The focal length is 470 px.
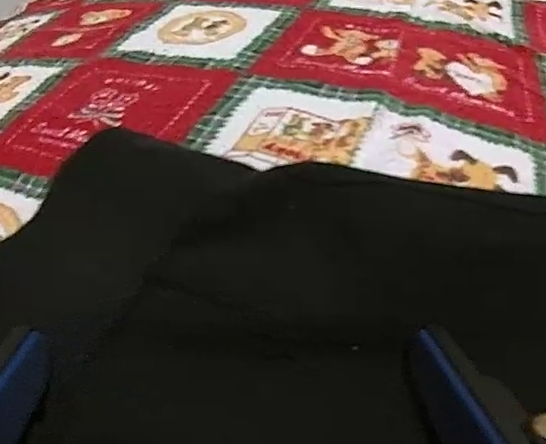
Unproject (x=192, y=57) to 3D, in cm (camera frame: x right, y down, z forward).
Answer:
(-4.4, -9.2, 24.5)

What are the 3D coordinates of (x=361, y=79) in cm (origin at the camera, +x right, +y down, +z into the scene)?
(4.5, -7.0, 22.0)

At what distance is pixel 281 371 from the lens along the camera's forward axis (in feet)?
0.352

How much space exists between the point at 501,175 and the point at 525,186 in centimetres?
1.1

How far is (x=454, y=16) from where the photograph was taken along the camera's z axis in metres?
0.269

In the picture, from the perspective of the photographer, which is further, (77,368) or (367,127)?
(367,127)

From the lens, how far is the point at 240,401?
0.104 metres

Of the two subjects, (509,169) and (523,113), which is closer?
(509,169)

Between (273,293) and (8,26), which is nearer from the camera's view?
(273,293)

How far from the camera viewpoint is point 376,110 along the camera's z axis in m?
0.200

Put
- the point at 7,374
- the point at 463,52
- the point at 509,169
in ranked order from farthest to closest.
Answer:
the point at 463,52
the point at 509,169
the point at 7,374

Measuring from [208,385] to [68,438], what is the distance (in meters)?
0.038

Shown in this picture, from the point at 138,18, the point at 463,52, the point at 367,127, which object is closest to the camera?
the point at 367,127

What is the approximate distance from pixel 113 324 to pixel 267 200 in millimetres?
56

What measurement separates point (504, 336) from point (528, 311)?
1.2 cm

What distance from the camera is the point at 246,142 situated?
0.627ft

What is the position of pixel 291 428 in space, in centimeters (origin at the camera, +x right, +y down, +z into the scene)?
(0.5, 4.8, 10.0)

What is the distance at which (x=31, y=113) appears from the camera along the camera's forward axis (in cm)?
22.0

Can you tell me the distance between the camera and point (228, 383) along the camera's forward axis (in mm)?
106

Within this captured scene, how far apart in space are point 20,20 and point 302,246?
0.385m

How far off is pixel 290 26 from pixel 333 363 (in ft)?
0.724

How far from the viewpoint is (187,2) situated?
0.307 meters

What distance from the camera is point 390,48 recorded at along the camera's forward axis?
242 millimetres
